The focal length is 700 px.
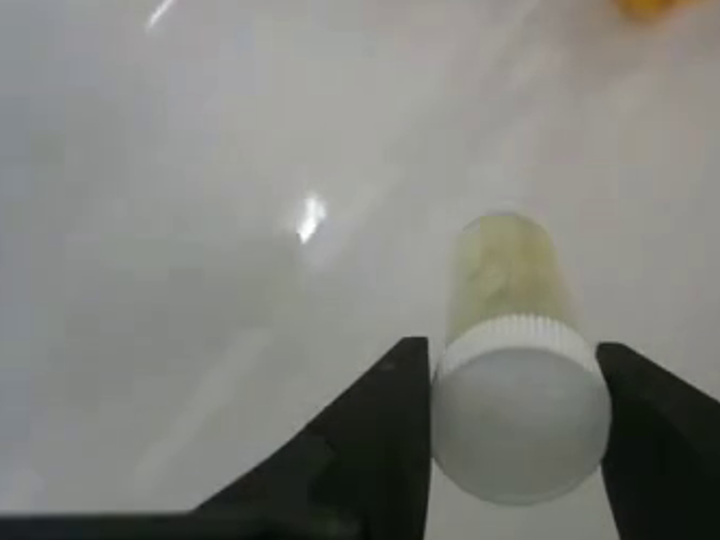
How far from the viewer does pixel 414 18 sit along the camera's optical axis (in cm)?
30.0

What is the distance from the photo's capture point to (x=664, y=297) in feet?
1.113

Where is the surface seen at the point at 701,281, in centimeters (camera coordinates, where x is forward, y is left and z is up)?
(34.4, -17.7, -0.6)

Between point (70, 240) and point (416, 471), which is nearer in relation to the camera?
point (416, 471)

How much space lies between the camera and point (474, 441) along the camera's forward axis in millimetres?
99

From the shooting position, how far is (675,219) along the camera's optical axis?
0.339 m

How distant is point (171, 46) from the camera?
28.0cm

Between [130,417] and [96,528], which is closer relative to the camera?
[96,528]

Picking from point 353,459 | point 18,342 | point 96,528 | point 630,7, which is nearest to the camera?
point 96,528

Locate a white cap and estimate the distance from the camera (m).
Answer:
[509,420], 0.097 m

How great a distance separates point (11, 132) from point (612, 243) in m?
0.259

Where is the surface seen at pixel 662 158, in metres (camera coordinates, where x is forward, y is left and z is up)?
(0.334, -0.152, 0.056)

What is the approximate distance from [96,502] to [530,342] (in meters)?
0.239

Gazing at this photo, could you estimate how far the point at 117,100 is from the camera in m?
0.276

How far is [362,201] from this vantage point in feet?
0.986

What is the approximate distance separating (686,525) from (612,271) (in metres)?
0.277

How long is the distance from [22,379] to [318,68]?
164 millimetres

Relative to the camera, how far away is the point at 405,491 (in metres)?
0.080
